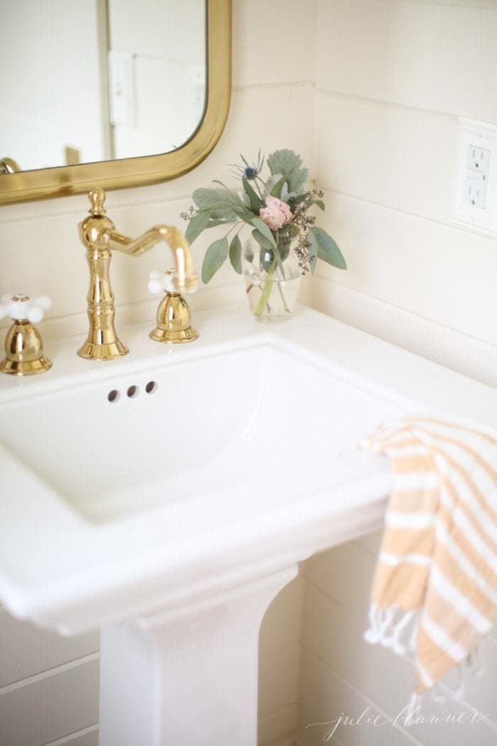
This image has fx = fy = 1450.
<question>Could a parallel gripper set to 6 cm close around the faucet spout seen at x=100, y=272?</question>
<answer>no</answer>
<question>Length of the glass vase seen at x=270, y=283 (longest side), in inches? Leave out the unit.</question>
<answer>4</answer>
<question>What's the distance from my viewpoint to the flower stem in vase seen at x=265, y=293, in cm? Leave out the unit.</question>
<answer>192</answer>
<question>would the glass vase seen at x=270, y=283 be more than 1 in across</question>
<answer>yes</answer>
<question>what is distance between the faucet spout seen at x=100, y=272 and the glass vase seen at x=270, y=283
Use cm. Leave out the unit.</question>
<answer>25</answer>
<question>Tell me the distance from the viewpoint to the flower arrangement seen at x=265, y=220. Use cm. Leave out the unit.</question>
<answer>185</answer>
